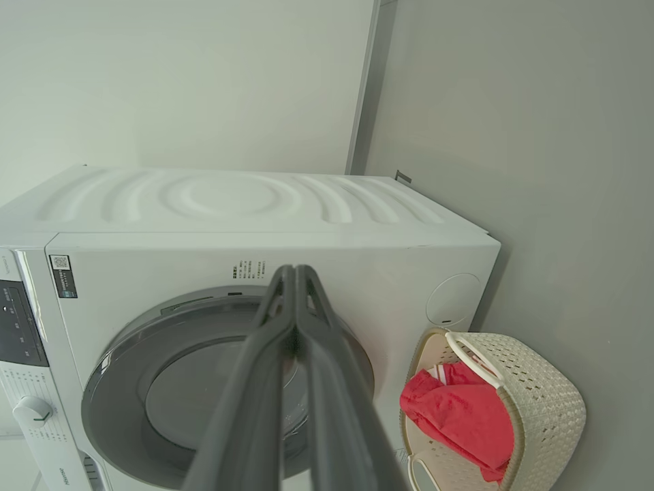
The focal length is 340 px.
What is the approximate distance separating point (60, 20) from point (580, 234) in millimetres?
1185

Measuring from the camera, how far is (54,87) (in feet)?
2.712

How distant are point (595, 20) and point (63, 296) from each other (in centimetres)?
81.6

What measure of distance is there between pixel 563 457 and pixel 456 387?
0.151 m

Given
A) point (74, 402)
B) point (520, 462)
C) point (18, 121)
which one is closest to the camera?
point (520, 462)

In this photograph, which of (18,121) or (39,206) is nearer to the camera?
(39,206)

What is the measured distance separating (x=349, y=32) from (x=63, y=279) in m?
0.920

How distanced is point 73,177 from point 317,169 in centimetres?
67.1

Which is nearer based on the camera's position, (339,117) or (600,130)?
(600,130)

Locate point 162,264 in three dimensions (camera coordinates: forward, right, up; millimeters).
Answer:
(442, -231, -25)

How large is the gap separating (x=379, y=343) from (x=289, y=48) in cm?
81.1

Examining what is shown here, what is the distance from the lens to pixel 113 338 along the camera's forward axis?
464 mm

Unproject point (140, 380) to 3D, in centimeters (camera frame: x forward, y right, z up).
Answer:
(46.8, -28.8, -20.8)

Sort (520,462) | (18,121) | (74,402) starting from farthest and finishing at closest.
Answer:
(18,121) → (74,402) → (520,462)

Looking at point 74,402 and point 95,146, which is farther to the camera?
point 95,146

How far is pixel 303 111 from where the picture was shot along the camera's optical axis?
3.303 feet

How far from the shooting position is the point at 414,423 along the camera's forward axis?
60.7cm

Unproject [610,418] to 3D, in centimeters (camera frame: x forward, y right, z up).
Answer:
(43.4, 35.8, -21.8)

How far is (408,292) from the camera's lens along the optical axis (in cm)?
54.2

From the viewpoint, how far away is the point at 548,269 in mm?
552

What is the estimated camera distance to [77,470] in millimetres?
570

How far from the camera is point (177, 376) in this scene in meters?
0.509

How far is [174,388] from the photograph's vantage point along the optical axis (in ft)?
1.703
